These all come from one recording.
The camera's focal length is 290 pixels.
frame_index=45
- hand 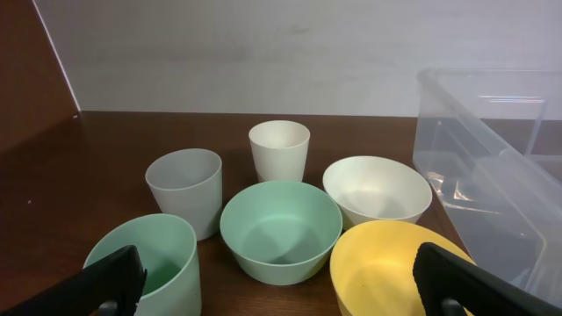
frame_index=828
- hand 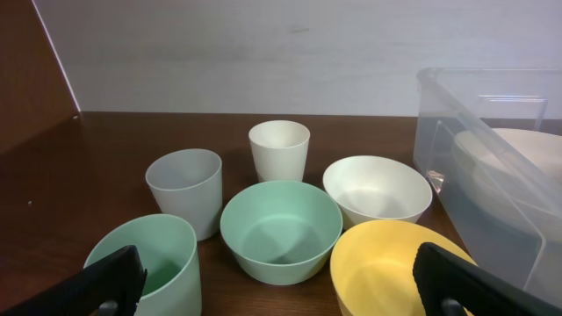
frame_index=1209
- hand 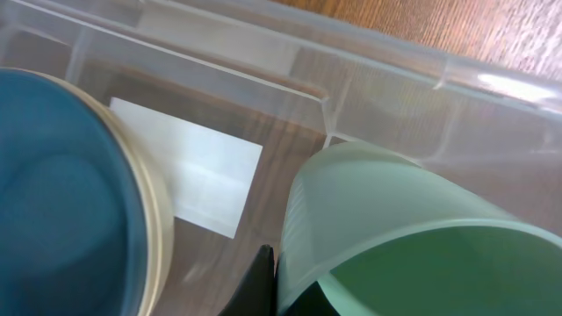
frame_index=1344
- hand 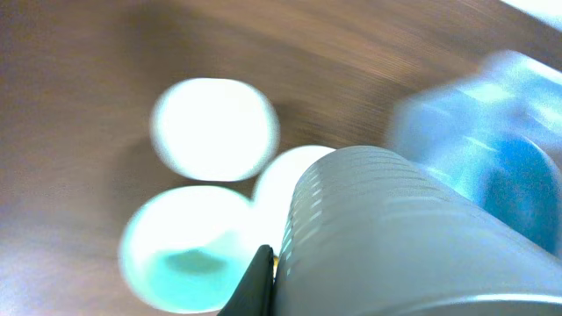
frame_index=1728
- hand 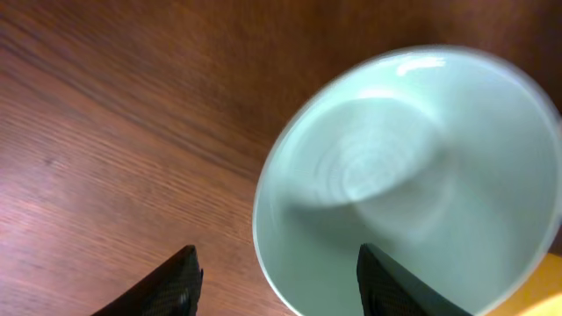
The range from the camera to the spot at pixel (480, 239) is 148 mm.
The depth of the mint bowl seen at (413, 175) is 155 mm.
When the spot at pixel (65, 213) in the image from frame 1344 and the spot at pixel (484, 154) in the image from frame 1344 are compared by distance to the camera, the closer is the spot at pixel (65, 213) in the image from frame 1344.
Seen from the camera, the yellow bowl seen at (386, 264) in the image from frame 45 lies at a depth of 281 mm.
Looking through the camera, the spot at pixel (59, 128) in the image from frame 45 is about 592 mm away.
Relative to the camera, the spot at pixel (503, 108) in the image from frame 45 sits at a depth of 412 mm.
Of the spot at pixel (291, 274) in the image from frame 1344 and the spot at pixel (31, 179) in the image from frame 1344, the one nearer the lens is the spot at pixel (291, 274) in the image from frame 1344.
